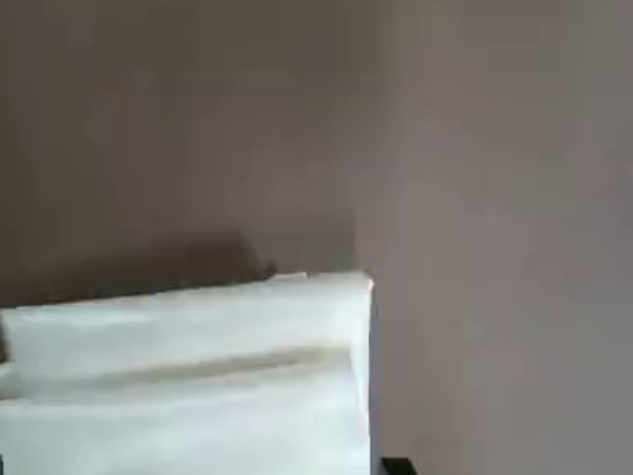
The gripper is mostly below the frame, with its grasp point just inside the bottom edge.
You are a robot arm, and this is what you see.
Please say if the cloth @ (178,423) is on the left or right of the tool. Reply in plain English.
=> Going by the photo, left.
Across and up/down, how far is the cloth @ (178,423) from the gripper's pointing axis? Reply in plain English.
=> Shift 0.6 inches to the left and 1.4 inches down.
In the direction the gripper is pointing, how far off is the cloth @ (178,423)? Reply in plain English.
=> About 4.7 inches.
